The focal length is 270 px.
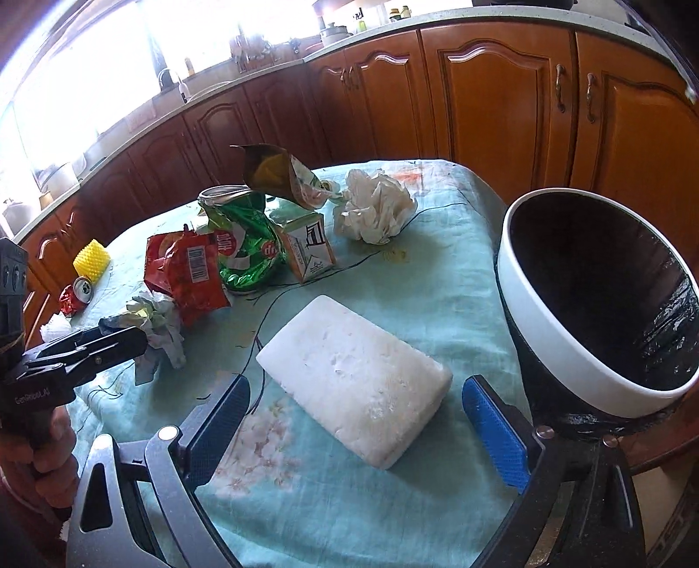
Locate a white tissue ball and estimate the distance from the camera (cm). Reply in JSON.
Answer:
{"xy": [375, 209], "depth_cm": 18.8}

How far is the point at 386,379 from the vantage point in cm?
9.8

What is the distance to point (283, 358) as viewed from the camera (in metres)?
0.118

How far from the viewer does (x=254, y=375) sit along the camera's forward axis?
155 mm

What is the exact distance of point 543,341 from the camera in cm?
11.3

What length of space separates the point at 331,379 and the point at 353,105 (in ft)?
4.147

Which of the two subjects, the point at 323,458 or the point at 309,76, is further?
the point at 309,76

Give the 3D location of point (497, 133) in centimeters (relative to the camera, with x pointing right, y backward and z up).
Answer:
(37.3, -53.2, 43.5)

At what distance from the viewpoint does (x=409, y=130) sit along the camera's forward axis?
2.681ft

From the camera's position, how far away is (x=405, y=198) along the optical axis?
191 mm

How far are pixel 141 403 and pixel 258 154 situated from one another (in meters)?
0.213

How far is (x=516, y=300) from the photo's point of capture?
134 mm

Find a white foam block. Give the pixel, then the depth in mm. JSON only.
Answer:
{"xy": [354, 380], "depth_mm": 101}

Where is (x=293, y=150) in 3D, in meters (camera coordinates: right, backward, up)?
(-0.361, -1.371, 0.868)

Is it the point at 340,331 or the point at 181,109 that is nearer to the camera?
the point at 340,331

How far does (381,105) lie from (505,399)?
1082 mm

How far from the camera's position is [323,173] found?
339mm

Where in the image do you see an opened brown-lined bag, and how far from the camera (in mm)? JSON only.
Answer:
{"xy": [275, 174], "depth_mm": 163}

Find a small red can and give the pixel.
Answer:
(78, 292)

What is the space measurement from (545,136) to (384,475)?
699 mm
